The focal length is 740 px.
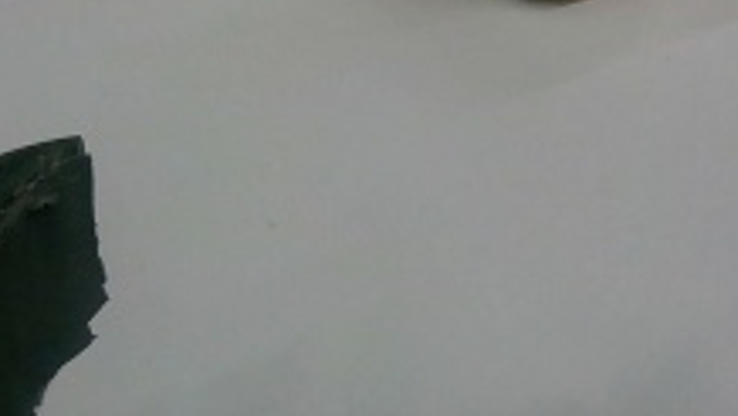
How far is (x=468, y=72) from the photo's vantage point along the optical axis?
0.29 m

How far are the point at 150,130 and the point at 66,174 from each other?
0.20 m

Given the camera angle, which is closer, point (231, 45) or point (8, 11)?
point (231, 45)

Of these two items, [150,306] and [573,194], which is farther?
[573,194]

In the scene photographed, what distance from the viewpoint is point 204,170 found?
0.830 feet

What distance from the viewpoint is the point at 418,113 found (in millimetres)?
269

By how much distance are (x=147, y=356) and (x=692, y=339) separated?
145 millimetres

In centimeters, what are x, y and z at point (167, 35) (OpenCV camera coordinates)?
(-8.8, -7.6, 31.7)

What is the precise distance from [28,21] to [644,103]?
26.9cm

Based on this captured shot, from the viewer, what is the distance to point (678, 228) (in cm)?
22.3

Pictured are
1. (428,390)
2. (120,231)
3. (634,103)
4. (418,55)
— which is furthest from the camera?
(418,55)

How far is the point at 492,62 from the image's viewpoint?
0.951ft

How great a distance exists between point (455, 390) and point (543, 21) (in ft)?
0.60

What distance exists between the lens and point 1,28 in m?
0.33

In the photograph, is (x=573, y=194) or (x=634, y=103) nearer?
(x=573, y=194)

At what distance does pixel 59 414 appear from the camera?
7.53 inches

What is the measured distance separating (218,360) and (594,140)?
145mm

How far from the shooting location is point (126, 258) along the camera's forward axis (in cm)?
22.7

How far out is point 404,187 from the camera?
242 mm

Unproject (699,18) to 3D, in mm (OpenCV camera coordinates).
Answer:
(142, -81, 305)

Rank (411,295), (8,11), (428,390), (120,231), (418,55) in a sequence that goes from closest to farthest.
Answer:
(428,390) → (411,295) → (120,231) → (418,55) → (8,11)

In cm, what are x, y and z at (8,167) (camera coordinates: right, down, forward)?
(-3.9, -0.4, 8.0)

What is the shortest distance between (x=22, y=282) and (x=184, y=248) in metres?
0.16
